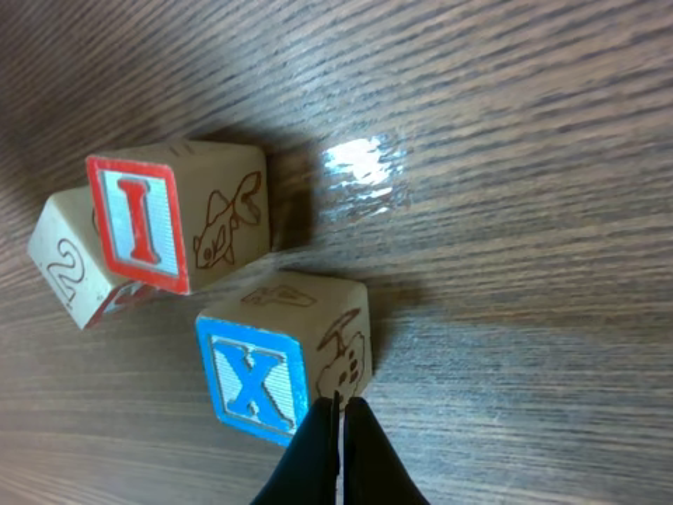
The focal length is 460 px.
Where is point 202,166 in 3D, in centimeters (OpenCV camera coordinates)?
(-2.9, -1.9, 10.0)

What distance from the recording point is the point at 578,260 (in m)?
0.09

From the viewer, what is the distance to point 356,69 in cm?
9.9

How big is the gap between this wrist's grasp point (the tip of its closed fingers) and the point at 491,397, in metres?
0.04

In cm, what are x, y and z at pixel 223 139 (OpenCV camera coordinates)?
(-3.1, -3.1, 12.3)

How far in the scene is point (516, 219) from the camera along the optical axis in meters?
0.09

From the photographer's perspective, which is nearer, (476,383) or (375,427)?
(375,427)

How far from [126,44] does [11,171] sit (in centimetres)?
9.4

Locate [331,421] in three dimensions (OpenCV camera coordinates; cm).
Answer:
(-0.1, 3.0, 8.1)

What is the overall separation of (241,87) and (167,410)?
0.431 feet

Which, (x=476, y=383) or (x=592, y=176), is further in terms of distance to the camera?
(x=476, y=383)

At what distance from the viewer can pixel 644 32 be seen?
7.3 centimetres

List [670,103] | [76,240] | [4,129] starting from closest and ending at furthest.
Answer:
[670,103]
[76,240]
[4,129]

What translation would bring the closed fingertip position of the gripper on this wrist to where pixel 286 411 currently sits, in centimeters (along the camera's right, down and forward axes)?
(-1.1, -0.1, 0.2)

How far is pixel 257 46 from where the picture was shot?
0.11 meters

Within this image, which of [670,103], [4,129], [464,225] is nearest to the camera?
[670,103]

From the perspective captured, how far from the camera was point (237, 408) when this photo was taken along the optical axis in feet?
0.35

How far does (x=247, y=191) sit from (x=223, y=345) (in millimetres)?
38

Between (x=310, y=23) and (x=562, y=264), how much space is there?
0.07m

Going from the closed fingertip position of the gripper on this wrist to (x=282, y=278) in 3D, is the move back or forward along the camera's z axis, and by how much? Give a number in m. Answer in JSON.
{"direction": "forward", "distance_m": 0.026}

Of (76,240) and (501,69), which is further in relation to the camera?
(76,240)

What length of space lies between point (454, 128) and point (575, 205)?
2.8 centimetres

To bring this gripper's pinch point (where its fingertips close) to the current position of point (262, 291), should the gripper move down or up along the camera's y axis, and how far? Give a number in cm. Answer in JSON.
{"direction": "up", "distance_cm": 2.5}

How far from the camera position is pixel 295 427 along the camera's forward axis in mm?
97

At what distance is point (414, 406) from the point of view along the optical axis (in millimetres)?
120

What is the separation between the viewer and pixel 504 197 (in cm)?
9.2

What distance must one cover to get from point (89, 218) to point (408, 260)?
3.35 inches
